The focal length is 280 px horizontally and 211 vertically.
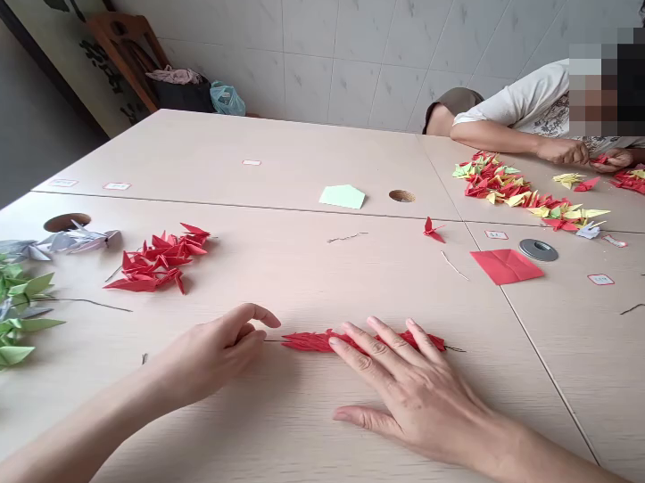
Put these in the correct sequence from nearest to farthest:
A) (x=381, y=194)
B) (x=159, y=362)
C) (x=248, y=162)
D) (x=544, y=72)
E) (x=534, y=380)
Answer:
(x=159, y=362) → (x=534, y=380) → (x=381, y=194) → (x=248, y=162) → (x=544, y=72)

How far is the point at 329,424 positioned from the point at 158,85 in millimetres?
1883

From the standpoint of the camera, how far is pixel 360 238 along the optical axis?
445 mm

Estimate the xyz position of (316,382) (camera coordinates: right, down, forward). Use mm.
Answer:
(-5, 182, 264)

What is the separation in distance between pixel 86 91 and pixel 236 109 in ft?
1.93

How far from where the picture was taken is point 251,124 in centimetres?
81.6

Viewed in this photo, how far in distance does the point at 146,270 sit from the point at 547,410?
0.48 m

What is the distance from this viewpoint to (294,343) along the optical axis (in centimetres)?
28.0

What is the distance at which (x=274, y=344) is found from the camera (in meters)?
0.29

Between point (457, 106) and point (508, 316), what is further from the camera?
point (457, 106)

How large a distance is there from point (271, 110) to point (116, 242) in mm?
1822

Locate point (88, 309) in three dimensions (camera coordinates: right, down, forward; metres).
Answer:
(-0.261, 0.103, 0.329)

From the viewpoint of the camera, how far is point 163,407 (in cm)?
18.6

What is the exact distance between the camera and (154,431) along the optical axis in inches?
8.79

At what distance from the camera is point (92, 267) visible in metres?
0.38

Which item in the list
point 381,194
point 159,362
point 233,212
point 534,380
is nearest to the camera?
point 159,362

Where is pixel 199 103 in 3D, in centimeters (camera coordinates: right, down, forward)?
(-61.7, -91.9, 153.3)

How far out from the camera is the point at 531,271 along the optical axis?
1.309 feet

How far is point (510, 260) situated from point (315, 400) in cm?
37.9

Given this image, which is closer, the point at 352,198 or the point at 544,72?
the point at 352,198

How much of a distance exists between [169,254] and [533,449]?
43.0cm

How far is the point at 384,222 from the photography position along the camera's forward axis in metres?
0.48

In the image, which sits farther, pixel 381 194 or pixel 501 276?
pixel 381 194
